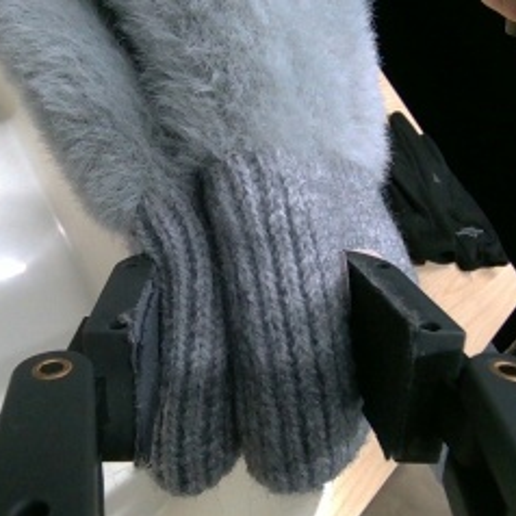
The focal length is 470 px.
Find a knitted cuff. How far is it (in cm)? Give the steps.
Position in the image: (196, 445)
Edge pixels: (178, 191), (195, 492)
Apparent span = √((195 - 178)² + (492 - 191)²) = 301 px
True span ≈ 5.8 cm
Distance = focal length × true span / apparent span = 470 × 5.8 / 301 = 9.1 cm
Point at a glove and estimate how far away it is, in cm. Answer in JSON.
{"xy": [445, 224], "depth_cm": 50.7}
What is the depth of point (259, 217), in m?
0.087
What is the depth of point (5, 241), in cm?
24.1
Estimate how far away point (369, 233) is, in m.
0.101
